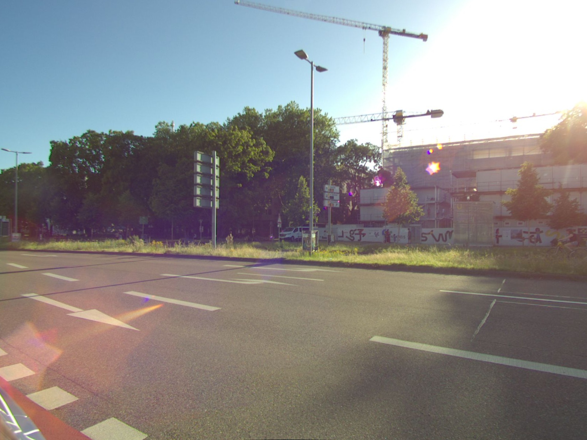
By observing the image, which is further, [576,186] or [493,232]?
[576,186]

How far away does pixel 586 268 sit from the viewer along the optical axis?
9.46 meters

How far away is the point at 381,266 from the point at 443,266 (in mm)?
1857

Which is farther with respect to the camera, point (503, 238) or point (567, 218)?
point (503, 238)

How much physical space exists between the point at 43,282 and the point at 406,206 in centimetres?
2470

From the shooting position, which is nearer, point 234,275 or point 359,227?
point 234,275

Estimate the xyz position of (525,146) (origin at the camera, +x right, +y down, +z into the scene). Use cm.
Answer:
(4688, -1441, 7394)

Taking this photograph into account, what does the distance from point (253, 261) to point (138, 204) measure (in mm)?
49302

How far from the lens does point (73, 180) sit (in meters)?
62.1

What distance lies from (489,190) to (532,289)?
39.6 metres

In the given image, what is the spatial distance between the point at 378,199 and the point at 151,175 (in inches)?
1475

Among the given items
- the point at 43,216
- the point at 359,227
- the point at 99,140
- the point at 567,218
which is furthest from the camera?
the point at 43,216

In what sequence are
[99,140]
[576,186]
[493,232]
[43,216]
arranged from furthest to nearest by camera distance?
[43,216] > [99,140] > [576,186] > [493,232]

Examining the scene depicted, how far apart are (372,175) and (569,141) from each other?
31971 mm

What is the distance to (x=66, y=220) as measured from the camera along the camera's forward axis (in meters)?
60.6

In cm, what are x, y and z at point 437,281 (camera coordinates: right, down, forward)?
(371, 154, 943)

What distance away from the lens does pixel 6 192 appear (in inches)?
2958

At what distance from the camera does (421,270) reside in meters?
11.3

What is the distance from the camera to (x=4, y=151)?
106ft

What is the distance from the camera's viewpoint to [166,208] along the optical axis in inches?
1728

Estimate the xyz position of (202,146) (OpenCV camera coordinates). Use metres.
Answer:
(-12.45, -9.89, 50.20)

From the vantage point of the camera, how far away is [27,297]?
8.04 m

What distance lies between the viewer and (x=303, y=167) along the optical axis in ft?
200
